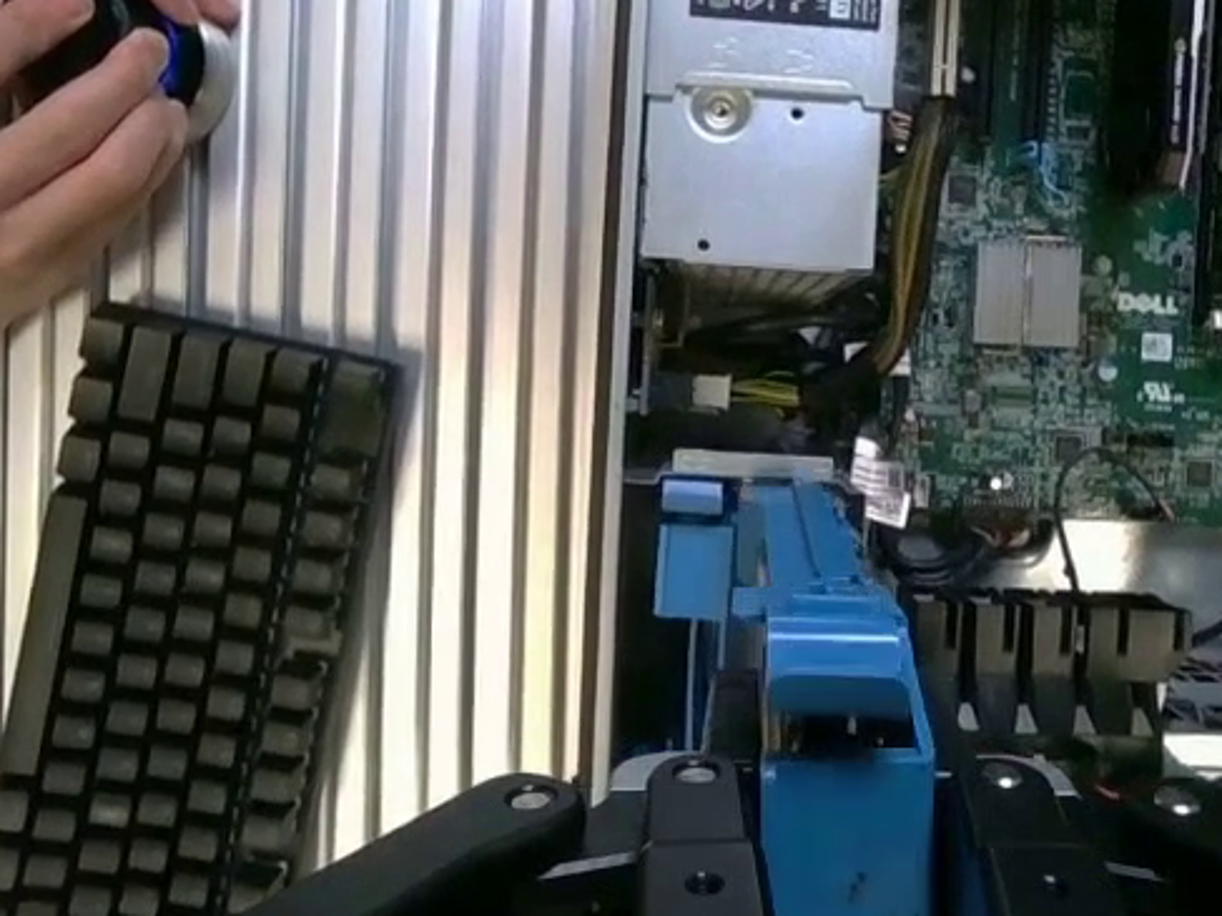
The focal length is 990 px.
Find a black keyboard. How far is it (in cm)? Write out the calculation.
Position in the image: (219, 468)
Endpoints: (24, 643), (328, 707)
Size in the image = √((328 − 24)² + (707 − 643)²) = 311 px
Physical size ≈ 12.0 cm
Depth = focal length × physical size / size in the image = 990 × 12.0 / 311 = 38.2 cm
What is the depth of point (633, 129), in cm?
25.8
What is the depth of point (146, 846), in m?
0.395
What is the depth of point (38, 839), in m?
0.397
